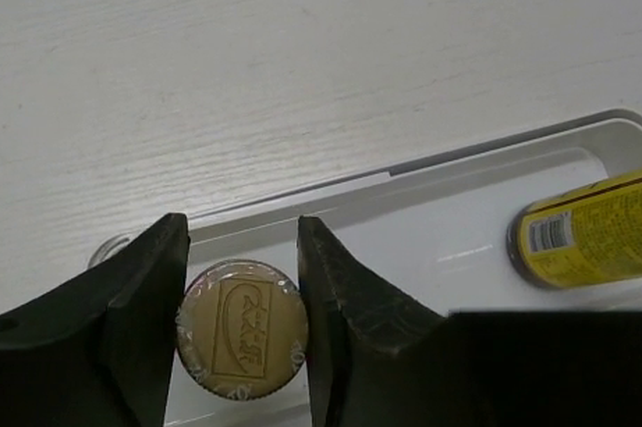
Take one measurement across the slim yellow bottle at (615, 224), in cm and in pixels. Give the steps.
True size ~ 4.0 cm
Opposite edges: (607, 179), (625, 279)
Apparent size = sqrt((625 - 607)**2 + (279 - 179)**2) = 102 px
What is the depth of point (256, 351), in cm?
11.3
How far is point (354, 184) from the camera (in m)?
0.239
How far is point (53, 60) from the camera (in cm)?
30.3
